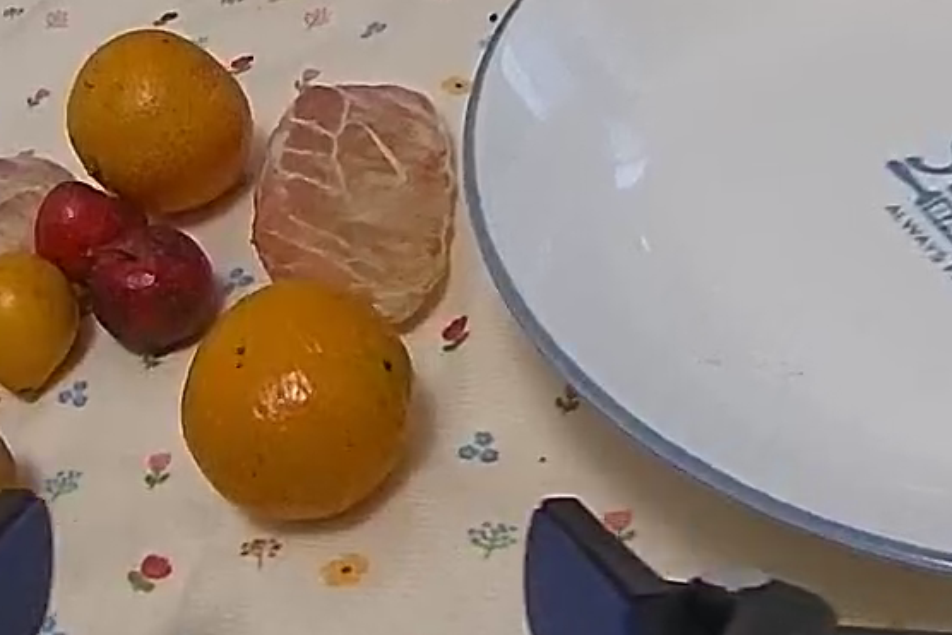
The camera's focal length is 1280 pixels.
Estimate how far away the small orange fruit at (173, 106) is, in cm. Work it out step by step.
Physical size ≈ 3.7 cm
Endpoints: (110, 191), (211, 57)
Size in the image = √((211 - 110)² + (191 - 57)²) = 168 px
Depth = focal length × physical size / size in the image = 1280 × 3.7 / 168 = 28.2 cm
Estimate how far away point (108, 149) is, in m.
0.28
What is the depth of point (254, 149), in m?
0.30
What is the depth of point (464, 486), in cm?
21.0
